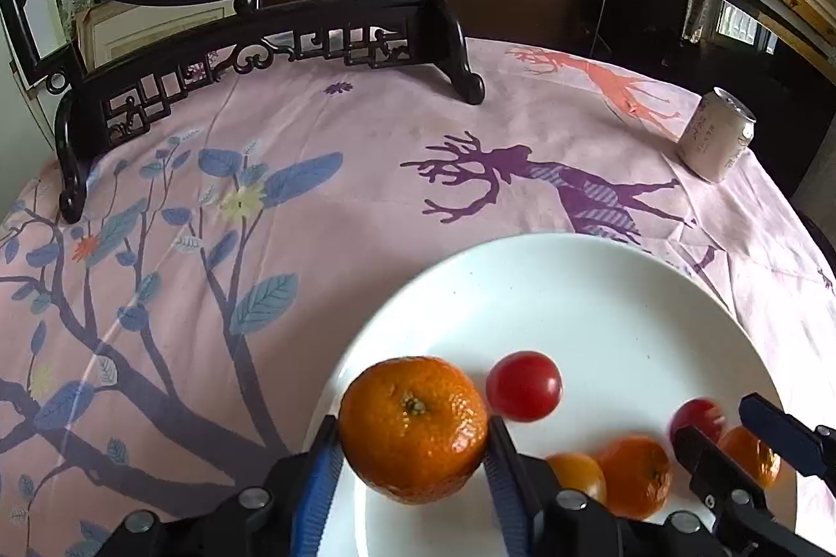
For my lab report, what is the width of the mandarin at [415, 430]? -> 4.1cm
Please tell me the depth of the mandarin at [415, 430] as seen from the camera. -> 9.9cm
So how far is the plate at [605, 301] from the mandarin at [415, 430]? -> 14.6cm
